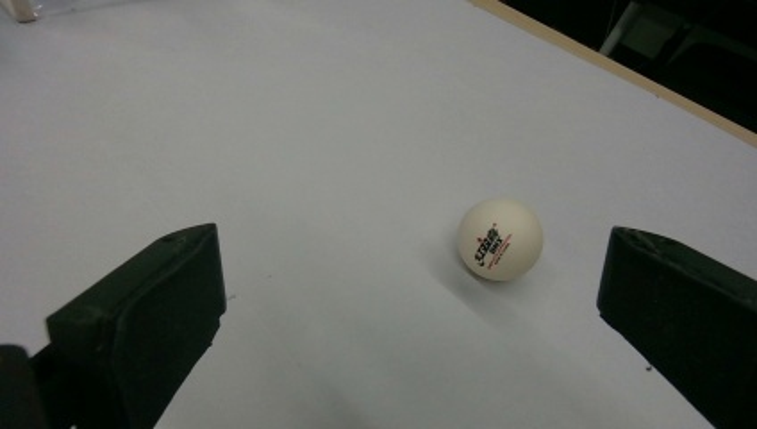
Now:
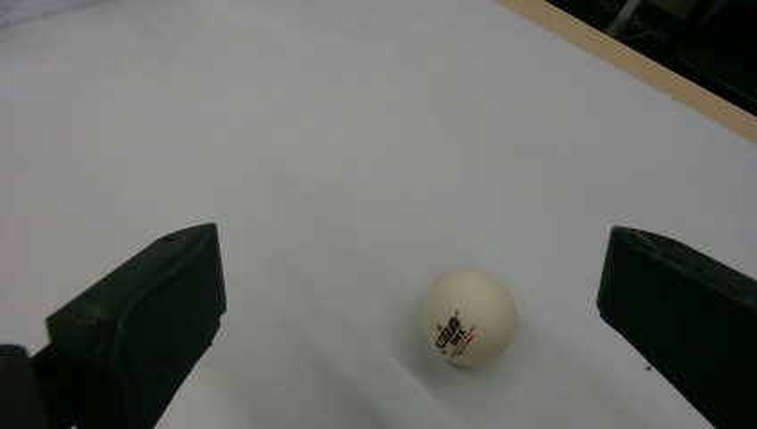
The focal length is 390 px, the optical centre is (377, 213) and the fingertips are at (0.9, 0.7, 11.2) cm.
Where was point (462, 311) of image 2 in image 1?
[499, 223]
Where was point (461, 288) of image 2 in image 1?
[497, 207]
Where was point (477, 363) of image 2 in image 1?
[508, 277]
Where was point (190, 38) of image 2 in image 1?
[233, 32]
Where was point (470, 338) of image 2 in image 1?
[507, 245]
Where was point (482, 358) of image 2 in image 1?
[513, 271]
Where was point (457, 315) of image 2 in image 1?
[495, 227]
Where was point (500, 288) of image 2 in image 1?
[531, 214]
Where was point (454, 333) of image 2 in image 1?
[492, 242]
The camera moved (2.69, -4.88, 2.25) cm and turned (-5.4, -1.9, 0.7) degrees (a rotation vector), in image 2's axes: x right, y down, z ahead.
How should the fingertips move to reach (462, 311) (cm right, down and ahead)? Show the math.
In image 1: (499, 223)
Lens distortion: small
Corrected for the turn = (499, 223) rotated by (5.4, 1.9, -0.7) degrees = (514, 185)
Disparity in y = 185 - 311 = -126 px
Pixels from centre = 185 - 213 = -28 px
Depth = (focal length * move down - pixels from centre * move ahead) / disparity = (390 * (-4.88) - (-28) * 2.25) / (-126) = (-1903.2 - (-63)) / (-126) = -1840.2 / (-126) = 14.6 cm
Right of the camera = (x - centre x) * depth / focal length = (462 - 377) * 14.6 / 390 = 3.2 cm
Down from the camera = (y - centre y) * depth / focal length = (311 - 213) * 14.6 / 390 = 3.7 cm
From the fingertips = (right, down, depth) - fingertips = (3.2, 3.7, 14.6) - (0.9, 0.7, 11.2) = (2.3, 3.0, 3.4) cm
Between the fingers? no
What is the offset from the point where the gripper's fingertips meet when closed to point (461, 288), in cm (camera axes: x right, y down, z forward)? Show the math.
In image 1: (497, 207)
Lens distortion: small
Corrected for the turn = (497, 207) rotated by (5.4, 1.9, -0.7) degrees = (512, 168)
Disparity in y = 168 - 288 = -120 px
Pixels from centre = 168 - 213 = -45 px
Depth = (focal length * move down - pixels from centre * move ahead) / disparity = (390 * (-4.88) - (-45) * 2.25) / (-120) = (-1903.2 - (-101.25)) / (-120) = -1801.95 / (-120) = 15.0 cm
Right of the camera = (x - centre x) * depth / focal length = (461 - 377) * 15.0 / 390 = 3.2 cm
Down from the camera = (y - centre y) * depth / focal length = (288 - 213) * 15.0 / 390 = 2.9 cm
From the fingertips = (right, down, depth) - fingertips = (3.2, 2.9, 15.0) - (0.9, 0.7, 11.2) = (2.3, 2.2, 3.8) cm
Between the fingers? no
